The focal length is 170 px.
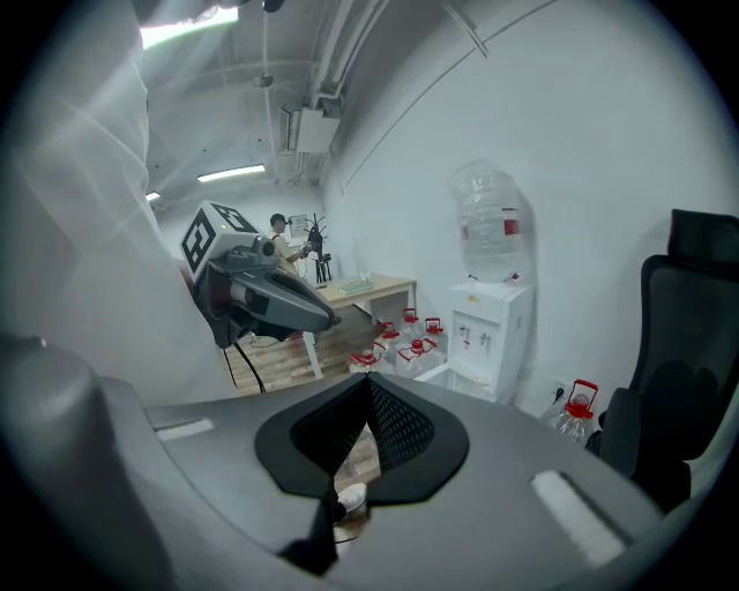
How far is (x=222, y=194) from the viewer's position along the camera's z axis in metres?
3.161

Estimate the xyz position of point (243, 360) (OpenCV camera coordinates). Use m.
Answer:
(-1.632, 0.907, 1.877)

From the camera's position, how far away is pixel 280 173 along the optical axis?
129.26 inches

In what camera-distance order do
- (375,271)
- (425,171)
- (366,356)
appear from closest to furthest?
(366,356) → (425,171) → (375,271)

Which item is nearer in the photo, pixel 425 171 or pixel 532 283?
pixel 532 283

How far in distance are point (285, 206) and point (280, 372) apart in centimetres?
390.2

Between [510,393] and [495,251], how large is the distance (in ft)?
2.627

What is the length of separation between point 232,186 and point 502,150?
16.337 ft

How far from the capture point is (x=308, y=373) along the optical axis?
161.1 cm

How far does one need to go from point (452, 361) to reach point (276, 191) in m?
4.919

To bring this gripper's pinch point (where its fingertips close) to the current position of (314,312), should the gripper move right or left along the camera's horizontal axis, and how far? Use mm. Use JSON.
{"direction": "left", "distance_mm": 44}

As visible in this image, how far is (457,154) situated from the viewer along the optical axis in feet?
2.657

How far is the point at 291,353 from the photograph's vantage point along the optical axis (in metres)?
2.007

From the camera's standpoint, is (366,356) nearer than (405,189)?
Yes

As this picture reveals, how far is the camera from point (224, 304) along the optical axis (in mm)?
149

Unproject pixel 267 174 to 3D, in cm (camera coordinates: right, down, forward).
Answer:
(-229.8, -259.9, 317.3)

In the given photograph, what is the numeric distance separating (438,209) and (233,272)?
1227 millimetres

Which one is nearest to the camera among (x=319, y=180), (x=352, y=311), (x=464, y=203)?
(x=464, y=203)

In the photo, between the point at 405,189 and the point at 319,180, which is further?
the point at 319,180

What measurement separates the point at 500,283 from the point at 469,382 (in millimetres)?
496

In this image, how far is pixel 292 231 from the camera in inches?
153.75

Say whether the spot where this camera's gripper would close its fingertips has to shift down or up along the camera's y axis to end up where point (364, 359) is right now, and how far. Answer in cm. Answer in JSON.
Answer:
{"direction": "down", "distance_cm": 32.6}

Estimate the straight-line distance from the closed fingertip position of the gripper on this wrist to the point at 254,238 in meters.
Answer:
0.175

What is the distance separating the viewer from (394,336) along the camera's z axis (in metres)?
1.109

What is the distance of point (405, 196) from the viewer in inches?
53.22

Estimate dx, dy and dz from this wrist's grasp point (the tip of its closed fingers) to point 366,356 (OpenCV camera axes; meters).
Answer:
(-0.010, 0.310, 0.824)

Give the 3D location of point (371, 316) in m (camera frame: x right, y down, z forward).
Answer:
(0.024, 0.414, 2.716)
